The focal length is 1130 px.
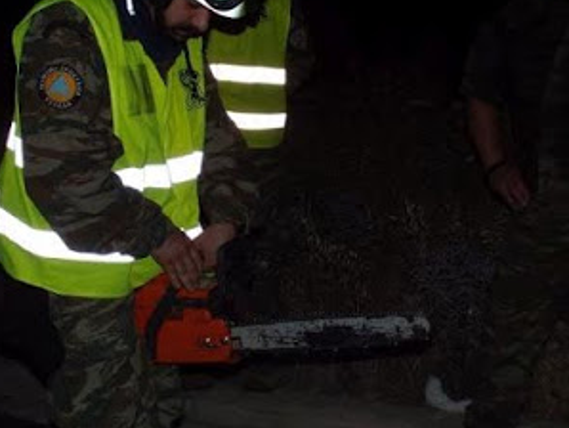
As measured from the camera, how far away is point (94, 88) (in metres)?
2.91

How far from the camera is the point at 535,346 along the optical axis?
423 cm

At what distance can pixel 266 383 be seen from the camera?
5.17m

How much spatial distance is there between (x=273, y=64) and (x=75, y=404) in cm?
214

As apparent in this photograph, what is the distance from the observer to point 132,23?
9.93 ft

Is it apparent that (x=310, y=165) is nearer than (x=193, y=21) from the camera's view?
No

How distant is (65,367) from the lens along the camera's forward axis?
3.19 m

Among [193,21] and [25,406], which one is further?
[25,406]

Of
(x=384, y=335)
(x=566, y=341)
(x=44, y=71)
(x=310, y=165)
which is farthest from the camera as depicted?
(x=310, y=165)

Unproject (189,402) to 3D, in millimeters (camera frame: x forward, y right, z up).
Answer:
(5160, -429, -856)

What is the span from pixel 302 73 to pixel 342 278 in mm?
1255

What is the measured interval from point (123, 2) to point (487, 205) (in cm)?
392

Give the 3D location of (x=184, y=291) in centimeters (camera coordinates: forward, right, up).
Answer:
(319, -28, -22)

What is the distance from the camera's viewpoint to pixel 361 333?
11.3 feet

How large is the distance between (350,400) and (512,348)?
38.8 inches

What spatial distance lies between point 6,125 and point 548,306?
603 centimetres

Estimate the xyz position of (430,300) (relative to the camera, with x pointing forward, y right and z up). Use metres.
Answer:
(5.49, 0.71, -0.42)

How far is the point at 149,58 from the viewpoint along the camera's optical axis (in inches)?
121

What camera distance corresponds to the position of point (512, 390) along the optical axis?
4.21m

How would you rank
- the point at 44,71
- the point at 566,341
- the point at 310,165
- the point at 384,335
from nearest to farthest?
the point at 44,71, the point at 384,335, the point at 566,341, the point at 310,165

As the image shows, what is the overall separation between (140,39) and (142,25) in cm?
4

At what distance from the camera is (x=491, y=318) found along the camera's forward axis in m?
4.26
